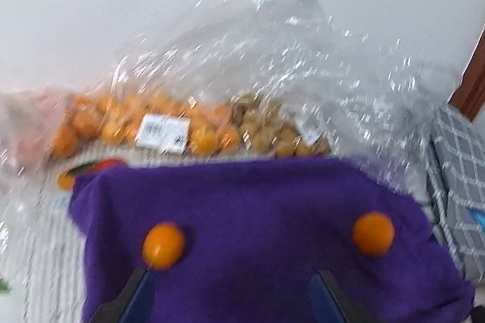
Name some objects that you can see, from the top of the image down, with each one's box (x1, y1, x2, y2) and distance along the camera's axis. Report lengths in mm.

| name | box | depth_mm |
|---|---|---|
| orange fruit | [73, 94, 94, 108] | 321 |
| orange fruit | [72, 109, 102, 139] | 313 |
| orange fruit | [124, 117, 142, 145] | 317 |
| orange fruit | [100, 120, 125, 145] | 315 |
| orange fruit | [217, 124, 241, 151] | 333 |
| orange fruit | [52, 125, 79, 158] | 290 |
| orange fruit | [190, 127, 219, 157] | 317 |
| orange fruit | [352, 211, 395, 257] | 249 |
| orange fruit | [142, 222, 185, 270] | 218 |

